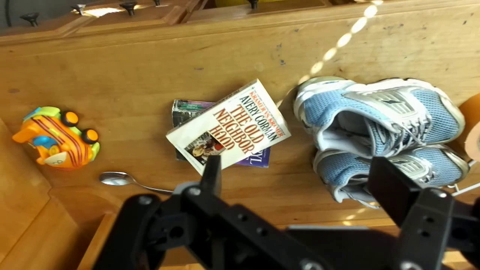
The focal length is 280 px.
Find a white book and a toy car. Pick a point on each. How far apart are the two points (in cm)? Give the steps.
White book: at (239, 128), depth ≈ 43.7 cm
Toy car: at (67, 146), depth ≈ 45.9 cm
Difference in the image plane ≈ 28.8 cm
Depth difference = 45.9 − 43.7 = 2.2 cm
Distance = √(difference in the image plane² + depth difference²) = √(28.8² + 2.2²) = 28.9 cm
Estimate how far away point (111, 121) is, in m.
0.494
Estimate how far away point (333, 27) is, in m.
0.392
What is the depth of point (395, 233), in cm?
62.6
